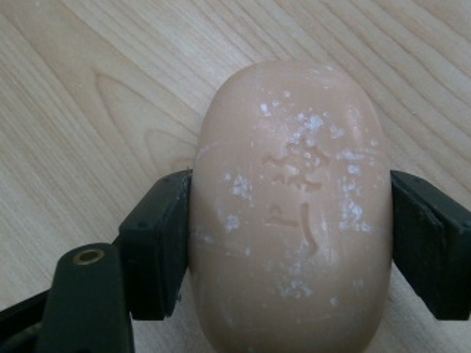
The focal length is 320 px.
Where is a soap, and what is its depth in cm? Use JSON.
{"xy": [290, 246], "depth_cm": 6.7}
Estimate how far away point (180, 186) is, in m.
0.080
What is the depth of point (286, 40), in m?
0.122
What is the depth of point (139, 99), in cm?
11.7
